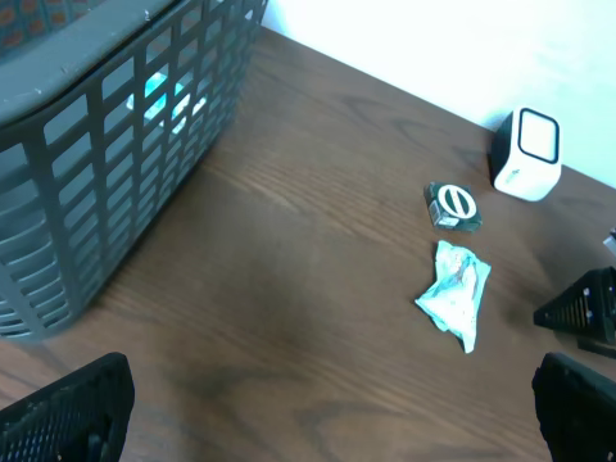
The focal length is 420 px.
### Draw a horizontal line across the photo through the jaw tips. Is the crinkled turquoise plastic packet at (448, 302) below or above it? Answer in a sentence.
The crinkled turquoise plastic packet at (448, 302) appears above the jaw tips in the photo.

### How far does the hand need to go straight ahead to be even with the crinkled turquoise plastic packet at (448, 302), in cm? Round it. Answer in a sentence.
Looking down the gripper's axis, the fingertips are behind the crinkled turquoise plastic packet at (448, 302) by 30 centimeters.

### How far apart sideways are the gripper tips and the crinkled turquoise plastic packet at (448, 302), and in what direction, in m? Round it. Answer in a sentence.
Seen from the wrist camera, the crinkled turquoise plastic packet at (448, 302) is offset from the fingertips by 0.13 meters to the right.

